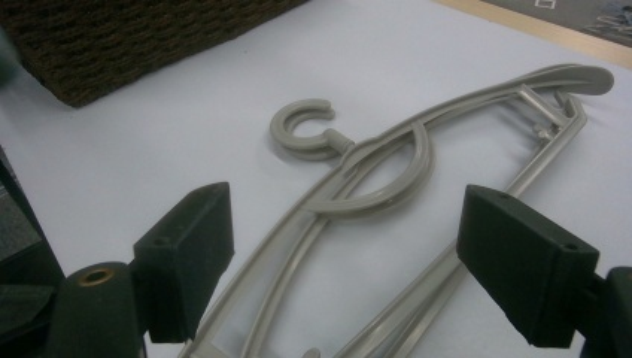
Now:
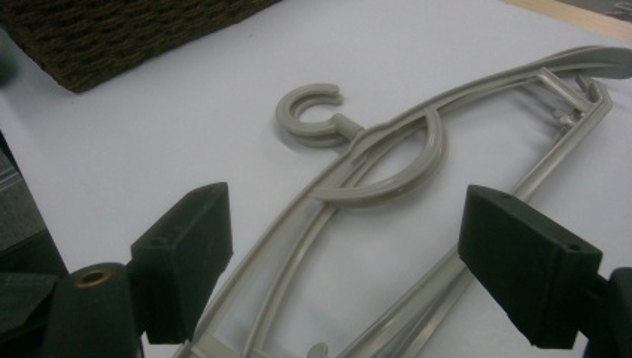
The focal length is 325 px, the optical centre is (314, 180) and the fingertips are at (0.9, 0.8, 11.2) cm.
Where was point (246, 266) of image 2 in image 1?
[242, 276]
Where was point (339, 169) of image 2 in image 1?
[331, 181]
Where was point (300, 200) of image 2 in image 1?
[293, 212]
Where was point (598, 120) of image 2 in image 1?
[574, 133]
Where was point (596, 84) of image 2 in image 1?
[572, 100]
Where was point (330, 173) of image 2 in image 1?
[322, 186]
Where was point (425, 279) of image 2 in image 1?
[413, 286]
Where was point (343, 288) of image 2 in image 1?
[335, 295]
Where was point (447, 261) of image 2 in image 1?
[435, 268]
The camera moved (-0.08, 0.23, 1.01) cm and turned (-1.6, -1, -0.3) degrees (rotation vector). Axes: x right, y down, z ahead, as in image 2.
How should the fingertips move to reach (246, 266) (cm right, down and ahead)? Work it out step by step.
In image 1: (242, 276)
Lens distortion: small
With the camera's turn undone = (242, 276) rotated by (1.6, 1, 0.3) degrees = (248, 266)
Parallax in x = 248 - 246 = 2 px, too small to triangulate
Estimated depth ≈ 18.6 cm
Right of the camera = (x - centre x) · depth / focal length = (246 - 314) · 18.6 / 325 = -3.9 cm
Down from the camera = (y - centre y) · depth / focal length = (266 - 180) · 18.6 / 325 = 4.9 cm
From the fingertips = (right, down, depth) - fingertips = (-3.9, 4.9, 18.6) - (0.9, 0.8, 11.2) = (-4.8, 4.1, 7.4) cm
Would the fingertips close on that exact spot? no
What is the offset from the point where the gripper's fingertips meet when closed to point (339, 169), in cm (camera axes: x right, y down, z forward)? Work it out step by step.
In image 1: (331, 181)
Lens distortion: small
With the camera's turn undone = (331, 181) rotated by (1.6, 1, 0.3) degrees = (337, 172)
Parallax in y = 172 - 169 = 3 px, too small to triangulate
Estimated depth ≈ 22.2 cm
Right of the camera = (x - centre x) · depth / focal length = (339 - 314) · 22.2 / 325 = 1.7 cm
Down from the camera = (y - centre y) · depth / focal length = (169 - 180) · 22.2 / 325 = -0.8 cm
From the fingertips = (right, down, depth) - fingertips = (1.7, -0.8, 22.2) - (0.9, 0.8, 11.2) = (0.8, -1.6, 11.0) cm
Would the fingertips close on that exact spot? no
